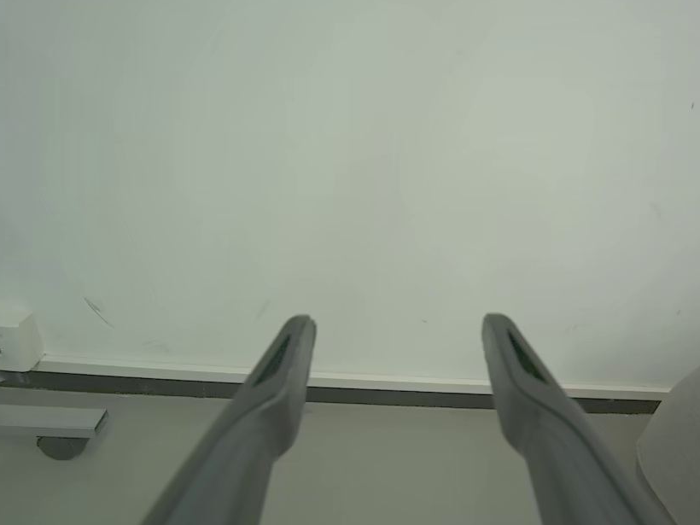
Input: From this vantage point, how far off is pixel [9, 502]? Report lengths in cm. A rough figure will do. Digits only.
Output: 57
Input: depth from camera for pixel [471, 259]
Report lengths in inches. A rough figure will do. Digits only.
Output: 26
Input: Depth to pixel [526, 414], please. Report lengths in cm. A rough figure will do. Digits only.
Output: 8
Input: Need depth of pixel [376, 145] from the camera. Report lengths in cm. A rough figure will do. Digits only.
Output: 59
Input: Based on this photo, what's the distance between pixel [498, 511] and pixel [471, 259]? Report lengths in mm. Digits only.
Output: 402
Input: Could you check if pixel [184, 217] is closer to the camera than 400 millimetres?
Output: No
